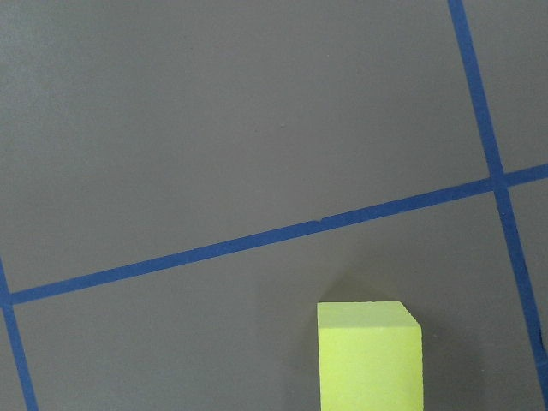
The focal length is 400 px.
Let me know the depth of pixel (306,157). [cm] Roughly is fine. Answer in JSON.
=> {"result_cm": 30}
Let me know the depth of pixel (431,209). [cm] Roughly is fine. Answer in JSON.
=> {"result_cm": 29}
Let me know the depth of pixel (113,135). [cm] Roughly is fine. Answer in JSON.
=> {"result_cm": 32}
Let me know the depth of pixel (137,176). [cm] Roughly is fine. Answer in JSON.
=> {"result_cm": 32}
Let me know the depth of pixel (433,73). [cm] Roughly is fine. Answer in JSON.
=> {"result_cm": 29}
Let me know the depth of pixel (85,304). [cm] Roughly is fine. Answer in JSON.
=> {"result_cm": 33}
